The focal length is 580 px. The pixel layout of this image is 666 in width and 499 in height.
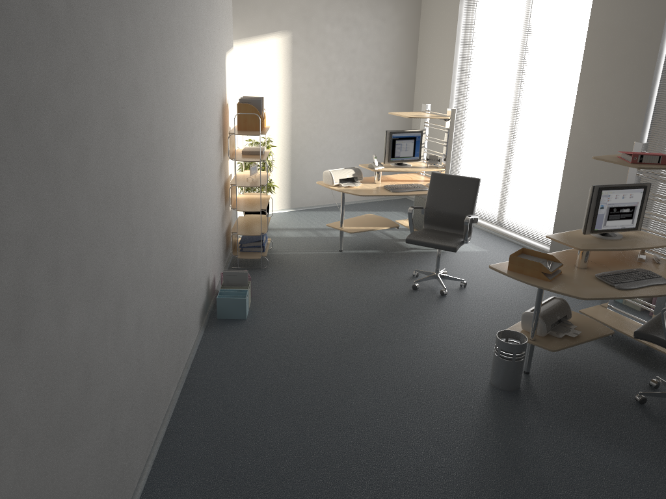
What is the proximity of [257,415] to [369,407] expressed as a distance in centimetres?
72

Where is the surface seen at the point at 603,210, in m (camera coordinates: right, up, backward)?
(2.01, 0.29, -4.28)

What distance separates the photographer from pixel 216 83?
5126 mm

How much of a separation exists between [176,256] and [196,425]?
42.3 inches

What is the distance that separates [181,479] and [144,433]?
313mm

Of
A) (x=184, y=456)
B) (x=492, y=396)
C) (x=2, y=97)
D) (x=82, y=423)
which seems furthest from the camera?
(x=492, y=396)

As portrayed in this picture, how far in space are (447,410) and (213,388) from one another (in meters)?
1.56

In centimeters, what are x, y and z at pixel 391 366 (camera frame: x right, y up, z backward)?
(43, -86, -424)

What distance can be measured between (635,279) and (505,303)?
1.47 m

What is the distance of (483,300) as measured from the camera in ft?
17.7

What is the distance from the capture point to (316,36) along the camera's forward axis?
7.37 m

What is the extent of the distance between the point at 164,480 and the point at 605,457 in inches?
98.9

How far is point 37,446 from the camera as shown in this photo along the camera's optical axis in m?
1.89

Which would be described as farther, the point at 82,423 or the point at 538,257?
the point at 538,257

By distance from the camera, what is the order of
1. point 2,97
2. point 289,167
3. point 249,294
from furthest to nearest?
point 289,167 → point 249,294 → point 2,97

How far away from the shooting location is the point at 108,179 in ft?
8.16

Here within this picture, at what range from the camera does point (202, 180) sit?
4.59 meters

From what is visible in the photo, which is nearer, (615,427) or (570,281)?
(615,427)

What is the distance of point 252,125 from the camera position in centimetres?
562

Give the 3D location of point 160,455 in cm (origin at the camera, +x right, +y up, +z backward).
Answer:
(-98, -117, -327)

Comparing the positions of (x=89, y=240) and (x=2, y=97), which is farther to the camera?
(x=89, y=240)

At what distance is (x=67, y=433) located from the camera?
83.5 inches

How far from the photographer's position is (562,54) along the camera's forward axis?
6.12 m
